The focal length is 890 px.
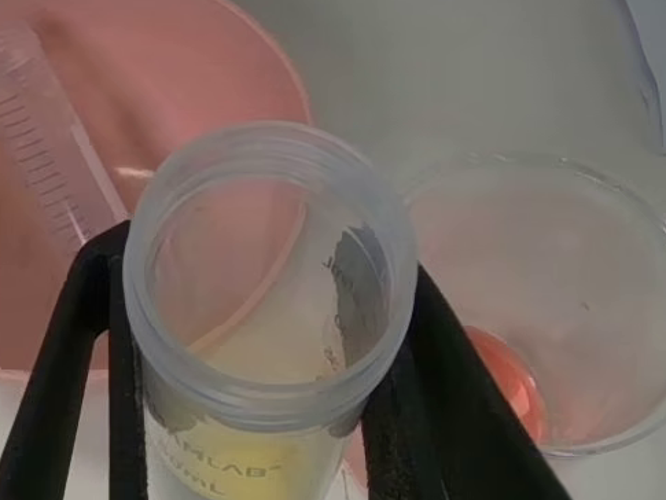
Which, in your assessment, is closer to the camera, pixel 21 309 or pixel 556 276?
pixel 556 276

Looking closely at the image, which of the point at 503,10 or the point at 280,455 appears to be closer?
the point at 280,455

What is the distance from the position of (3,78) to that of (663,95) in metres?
0.256

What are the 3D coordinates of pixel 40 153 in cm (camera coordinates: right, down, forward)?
(-10.1, -3.4, 29.5)

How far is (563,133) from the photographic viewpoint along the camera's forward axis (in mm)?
374

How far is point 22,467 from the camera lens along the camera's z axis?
8.1cm

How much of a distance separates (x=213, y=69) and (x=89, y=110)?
53 millimetres

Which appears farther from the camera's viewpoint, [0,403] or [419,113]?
[419,113]

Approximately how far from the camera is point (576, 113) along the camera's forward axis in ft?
1.244

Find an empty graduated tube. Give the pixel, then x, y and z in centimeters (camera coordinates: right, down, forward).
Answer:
(39,143), at (-10.2, -3.7, 29.6)

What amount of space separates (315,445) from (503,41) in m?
0.313

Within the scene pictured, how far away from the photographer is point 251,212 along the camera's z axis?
4.57 inches

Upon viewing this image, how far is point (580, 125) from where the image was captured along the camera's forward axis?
0.377 metres

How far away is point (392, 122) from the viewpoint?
369 millimetres

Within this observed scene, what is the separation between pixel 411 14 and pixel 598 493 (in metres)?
0.208

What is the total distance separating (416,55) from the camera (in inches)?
15.18

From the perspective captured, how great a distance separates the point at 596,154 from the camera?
371mm

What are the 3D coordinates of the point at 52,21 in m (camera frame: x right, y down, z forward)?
(-0.099, -0.081, 0.304)
